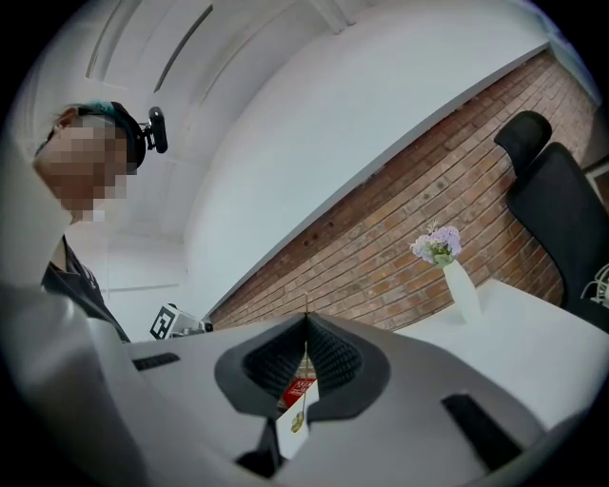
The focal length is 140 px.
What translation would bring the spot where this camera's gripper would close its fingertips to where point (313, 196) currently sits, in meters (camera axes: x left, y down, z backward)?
(-0.043, -0.282, -0.572)

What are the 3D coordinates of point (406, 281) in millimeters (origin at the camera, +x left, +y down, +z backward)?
(-445, 167, -550)

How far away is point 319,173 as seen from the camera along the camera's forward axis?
26.03 inches

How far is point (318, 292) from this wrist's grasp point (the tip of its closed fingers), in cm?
75.3

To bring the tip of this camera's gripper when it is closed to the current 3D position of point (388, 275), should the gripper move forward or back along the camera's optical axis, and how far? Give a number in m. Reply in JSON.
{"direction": "forward", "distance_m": 0.493}

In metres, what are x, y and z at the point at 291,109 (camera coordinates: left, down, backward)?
(0.102, -0.941, -0.793)

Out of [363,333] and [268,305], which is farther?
[268,305]

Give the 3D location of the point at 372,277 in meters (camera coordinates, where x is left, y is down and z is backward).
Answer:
(-0.318, 0.163, -0.644)

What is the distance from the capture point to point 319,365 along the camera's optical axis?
0.278ft

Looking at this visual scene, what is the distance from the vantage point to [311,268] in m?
0.85

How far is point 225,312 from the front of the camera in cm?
157.3

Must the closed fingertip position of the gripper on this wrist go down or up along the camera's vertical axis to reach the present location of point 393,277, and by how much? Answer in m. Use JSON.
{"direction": "down", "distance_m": 0.101}

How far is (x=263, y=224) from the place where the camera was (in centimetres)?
89.5

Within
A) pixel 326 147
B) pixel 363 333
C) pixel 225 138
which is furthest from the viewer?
pixel 225 138

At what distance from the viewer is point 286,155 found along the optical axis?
31.14 inches

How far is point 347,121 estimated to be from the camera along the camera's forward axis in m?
0.57

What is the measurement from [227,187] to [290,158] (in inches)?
32.01

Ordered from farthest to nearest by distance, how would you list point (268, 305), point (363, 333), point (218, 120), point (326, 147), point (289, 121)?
point (218, 120) → point (268, 305) → point (289, 121) → point (326, 147) → point (363, 333)

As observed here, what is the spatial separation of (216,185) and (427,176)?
1876mm

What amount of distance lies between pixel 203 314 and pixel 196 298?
343 mm

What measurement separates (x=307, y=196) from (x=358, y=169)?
27.0 centimetres

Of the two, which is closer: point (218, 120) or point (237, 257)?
point (237, 257)

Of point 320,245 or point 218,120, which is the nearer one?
point 320,245

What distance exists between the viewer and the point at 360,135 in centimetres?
53.8

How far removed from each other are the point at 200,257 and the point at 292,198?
1.73m

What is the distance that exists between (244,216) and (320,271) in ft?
2.30

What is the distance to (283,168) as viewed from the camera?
2.640 ft
